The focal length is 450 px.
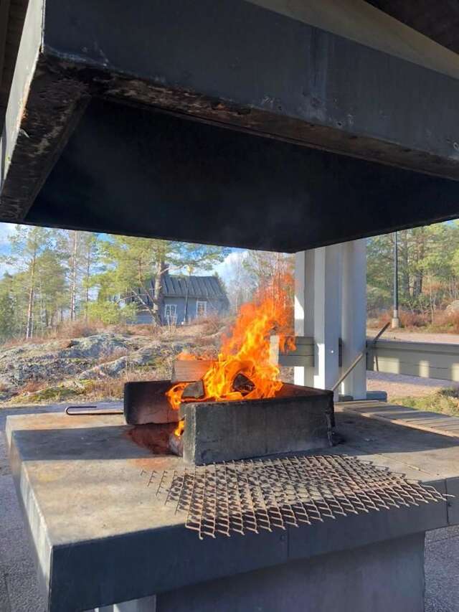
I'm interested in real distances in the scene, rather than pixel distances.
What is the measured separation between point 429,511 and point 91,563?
1250 mm

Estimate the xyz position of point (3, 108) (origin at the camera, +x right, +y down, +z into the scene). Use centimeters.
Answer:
(-145, -126, 290)

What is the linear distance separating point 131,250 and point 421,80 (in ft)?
48.8

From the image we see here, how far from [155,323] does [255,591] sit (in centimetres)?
1396

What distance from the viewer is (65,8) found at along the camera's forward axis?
3.30 feet

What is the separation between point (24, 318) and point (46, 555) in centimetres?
1750

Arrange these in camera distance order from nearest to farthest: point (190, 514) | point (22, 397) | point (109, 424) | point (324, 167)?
point (190, 514) → point (324, 167) → point (109, 424) → point (22, 397)

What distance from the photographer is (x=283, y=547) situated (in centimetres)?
151

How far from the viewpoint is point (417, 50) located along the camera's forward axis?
1502mm

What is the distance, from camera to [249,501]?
158 centimetres

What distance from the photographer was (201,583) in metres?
1.61

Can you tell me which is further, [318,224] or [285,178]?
[318,224]

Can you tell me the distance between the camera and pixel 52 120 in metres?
1.23

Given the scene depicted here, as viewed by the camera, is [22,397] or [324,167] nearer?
[324,167]

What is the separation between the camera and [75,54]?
1013mm

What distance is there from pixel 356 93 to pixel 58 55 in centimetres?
83

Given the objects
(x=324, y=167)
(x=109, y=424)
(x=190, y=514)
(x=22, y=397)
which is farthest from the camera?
(x=22, y=397)

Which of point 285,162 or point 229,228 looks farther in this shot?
point 229,228

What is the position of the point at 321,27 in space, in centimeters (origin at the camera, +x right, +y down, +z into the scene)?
(26, -80, 130)

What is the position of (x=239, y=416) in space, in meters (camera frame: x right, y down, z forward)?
(0.05, 0.51, 2.10)

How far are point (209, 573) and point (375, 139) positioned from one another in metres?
1.43

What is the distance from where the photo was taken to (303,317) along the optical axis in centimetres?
470

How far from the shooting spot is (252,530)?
1452 millimetres
